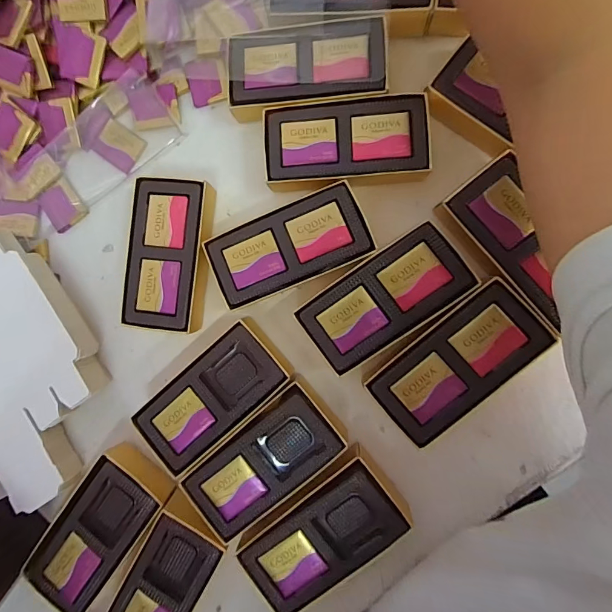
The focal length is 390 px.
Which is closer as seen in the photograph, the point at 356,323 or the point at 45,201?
the point at 356,323

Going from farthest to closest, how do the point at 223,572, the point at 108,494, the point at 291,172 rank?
the point at 223,572
the point at 108,494
the point at 291,172

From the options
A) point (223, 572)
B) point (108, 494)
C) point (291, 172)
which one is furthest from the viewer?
point (223, 572)

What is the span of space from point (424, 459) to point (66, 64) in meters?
0.42

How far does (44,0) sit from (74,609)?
47.3cm

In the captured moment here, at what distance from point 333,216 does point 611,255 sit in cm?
15.4

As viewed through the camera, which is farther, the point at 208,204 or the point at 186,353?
the point at 186,353

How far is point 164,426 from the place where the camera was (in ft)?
0.96

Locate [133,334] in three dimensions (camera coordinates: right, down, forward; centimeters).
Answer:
(-14.4, 2.2, 31.7)

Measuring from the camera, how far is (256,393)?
287 mm

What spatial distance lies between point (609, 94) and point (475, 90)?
0.10 m

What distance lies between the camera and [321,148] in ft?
0.88

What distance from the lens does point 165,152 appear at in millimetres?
309

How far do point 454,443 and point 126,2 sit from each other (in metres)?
0.42

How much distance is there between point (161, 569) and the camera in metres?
0.30

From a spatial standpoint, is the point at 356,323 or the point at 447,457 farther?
the point at 447,457

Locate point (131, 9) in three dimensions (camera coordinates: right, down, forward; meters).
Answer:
(-0.140, -0.237, 0.277)

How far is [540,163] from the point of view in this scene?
0.643 feet

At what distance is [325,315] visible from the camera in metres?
0.28

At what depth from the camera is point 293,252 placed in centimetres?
27.5

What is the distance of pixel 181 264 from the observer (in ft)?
0.93

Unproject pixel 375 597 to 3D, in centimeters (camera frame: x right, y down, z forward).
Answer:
(4.8, 21.1, 31.7)

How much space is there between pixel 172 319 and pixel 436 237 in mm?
197
